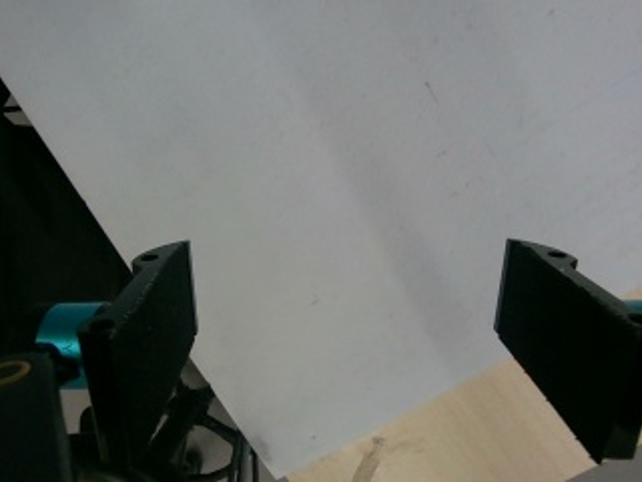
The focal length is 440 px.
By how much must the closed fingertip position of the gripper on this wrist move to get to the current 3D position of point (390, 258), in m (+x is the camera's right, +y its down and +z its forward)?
(0.042, 0.003, 0.177)

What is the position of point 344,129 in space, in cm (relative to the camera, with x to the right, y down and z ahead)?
(1.4, -7.1, 27.9)

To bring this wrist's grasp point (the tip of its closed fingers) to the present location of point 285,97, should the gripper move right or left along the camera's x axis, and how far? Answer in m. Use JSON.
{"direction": "left", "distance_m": 0.026}

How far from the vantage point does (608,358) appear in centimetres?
7.2

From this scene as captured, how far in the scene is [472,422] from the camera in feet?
1.04

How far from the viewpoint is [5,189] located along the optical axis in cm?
30.4

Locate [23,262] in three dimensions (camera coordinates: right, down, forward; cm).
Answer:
(-21.9, 1.6, 30.7)

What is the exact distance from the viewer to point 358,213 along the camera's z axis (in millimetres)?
286

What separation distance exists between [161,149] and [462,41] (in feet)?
0.66

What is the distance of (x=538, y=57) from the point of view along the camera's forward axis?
0.893ft

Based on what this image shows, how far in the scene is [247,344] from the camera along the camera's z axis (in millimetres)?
299

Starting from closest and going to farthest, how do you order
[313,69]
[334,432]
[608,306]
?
[608,306] < [313,69] < [334,432]

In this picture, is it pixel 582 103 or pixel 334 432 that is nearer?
pixel 582 103

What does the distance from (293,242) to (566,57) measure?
0.20m

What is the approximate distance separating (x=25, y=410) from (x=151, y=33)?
0.906 ft

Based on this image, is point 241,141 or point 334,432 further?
point 334,432

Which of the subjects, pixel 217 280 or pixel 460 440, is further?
pixel 460 440

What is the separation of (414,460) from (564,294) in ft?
0.94

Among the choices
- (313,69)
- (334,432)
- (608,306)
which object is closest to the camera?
(608,306)

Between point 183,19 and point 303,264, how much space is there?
174mm

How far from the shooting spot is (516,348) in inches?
4.13

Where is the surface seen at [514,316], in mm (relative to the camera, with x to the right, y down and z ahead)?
(46, 18, 105)

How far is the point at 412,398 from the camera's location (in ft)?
0.99

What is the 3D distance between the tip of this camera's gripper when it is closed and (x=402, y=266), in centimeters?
18.5

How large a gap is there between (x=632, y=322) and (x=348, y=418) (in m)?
0.26

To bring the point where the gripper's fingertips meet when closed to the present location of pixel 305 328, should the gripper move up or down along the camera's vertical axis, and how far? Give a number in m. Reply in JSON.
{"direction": "down", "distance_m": 0.051}

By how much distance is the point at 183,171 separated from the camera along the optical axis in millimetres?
283
